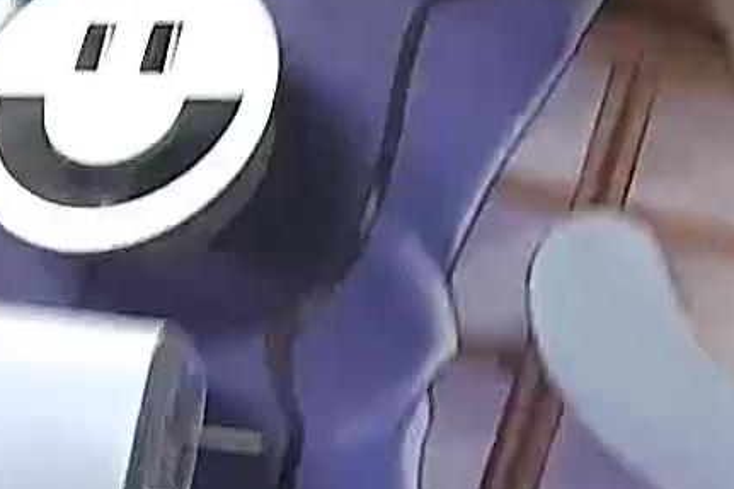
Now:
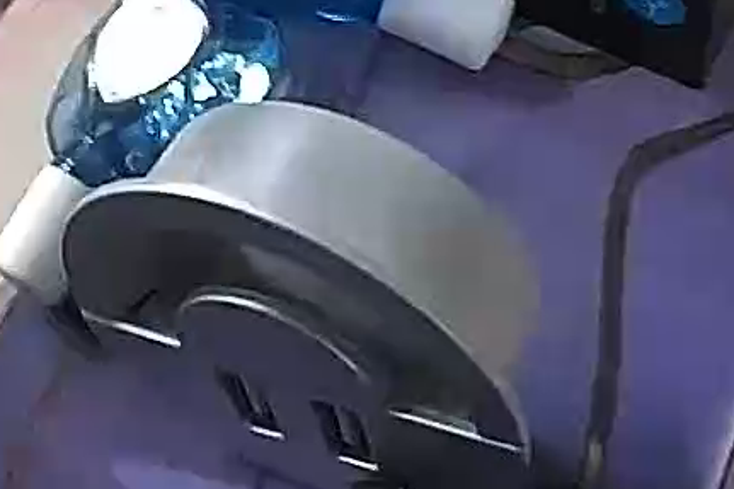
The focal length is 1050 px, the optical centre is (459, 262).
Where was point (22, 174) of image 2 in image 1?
out of view
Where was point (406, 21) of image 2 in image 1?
out of view
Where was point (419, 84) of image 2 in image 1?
out of view
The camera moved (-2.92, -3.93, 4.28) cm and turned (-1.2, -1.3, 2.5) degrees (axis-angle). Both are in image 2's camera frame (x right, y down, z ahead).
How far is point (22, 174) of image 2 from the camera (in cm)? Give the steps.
Same point in image 1: out of view, so can't triangulate
Depth by eye ≈ 16.4 cm
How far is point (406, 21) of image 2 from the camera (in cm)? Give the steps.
Same point in image 1: out of view, so can't triangulate
Depth by eye ≈ 15.3 cm
